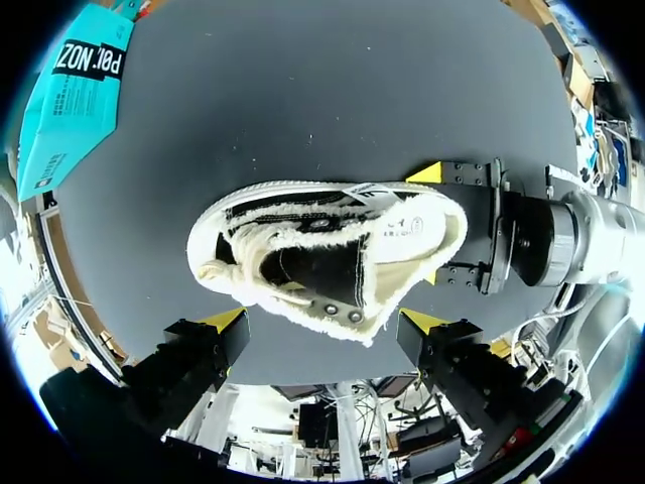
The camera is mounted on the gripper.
Which of the spot at pixel column 243, row 163 or the spot at pixel column 278, row 239 is the shorter distance from the camera? Answer in a sentence.
Between the spot at pixel column 278, row 239 and the spot at pixel column 243, row 163, the nearer to the camera turns out to be the spot at pixel column 278, row 239.
What is the depth value of the spot at pixel column 331, row 87? Answer in a sentence.
The depth of the spot at pixel column 331, row 87 is 0.166 m.
Is the gap between the camera and the spot at pixel column 177, row 111 smaller than 0.4 m? Answer yes or no.
yes
how far the spot at pixel column 331, row 87 from the spot at pixel column 243, row 163
Answer in a sentence.
The estimated distance from the spot at pixel column 243, row 163 to the spot at pixel column 331, row 87 is 0.113 m.
